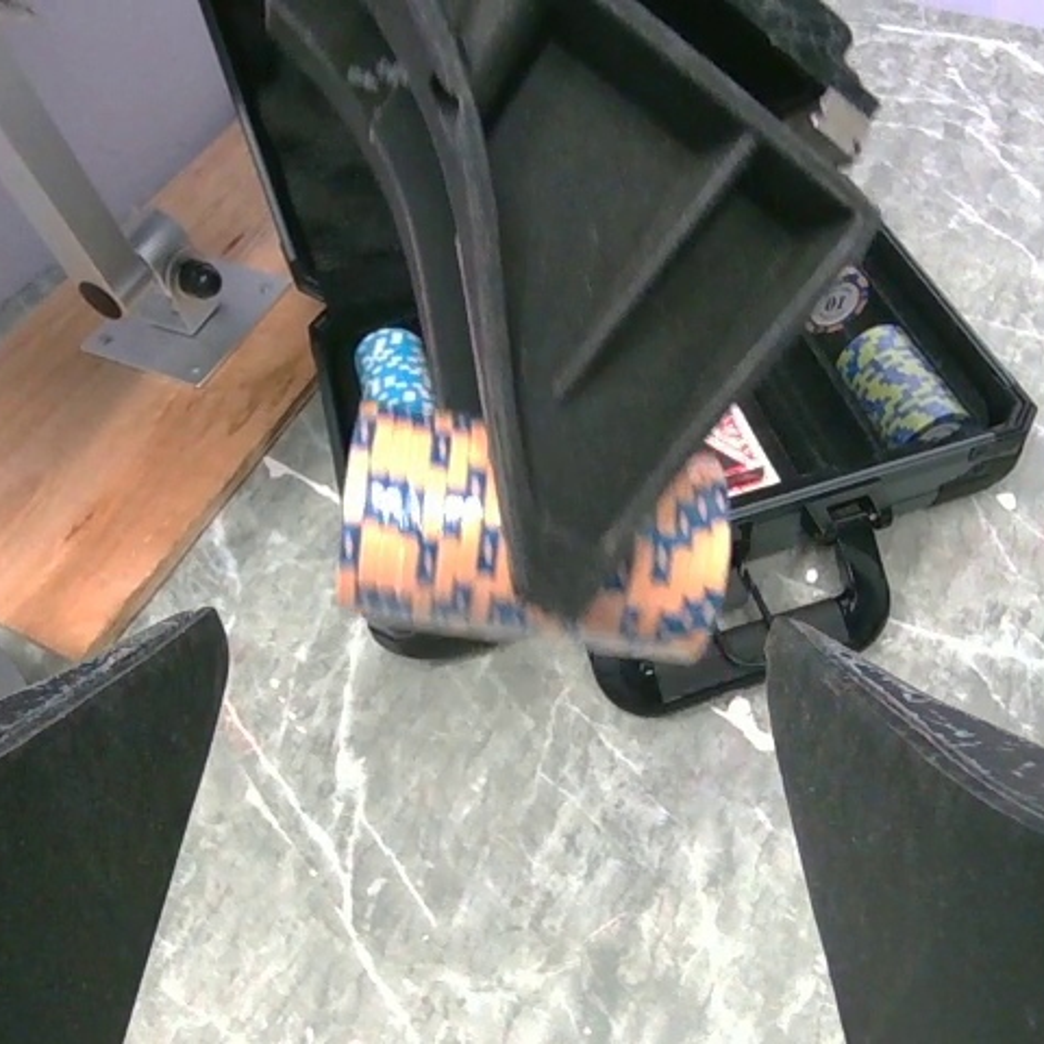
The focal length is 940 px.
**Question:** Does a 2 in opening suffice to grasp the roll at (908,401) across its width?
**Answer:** Yes.

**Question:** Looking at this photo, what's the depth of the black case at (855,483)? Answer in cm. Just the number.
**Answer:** 41.7

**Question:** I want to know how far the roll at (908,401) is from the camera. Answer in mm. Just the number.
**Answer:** 444

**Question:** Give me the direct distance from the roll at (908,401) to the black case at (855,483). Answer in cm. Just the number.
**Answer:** 6.0

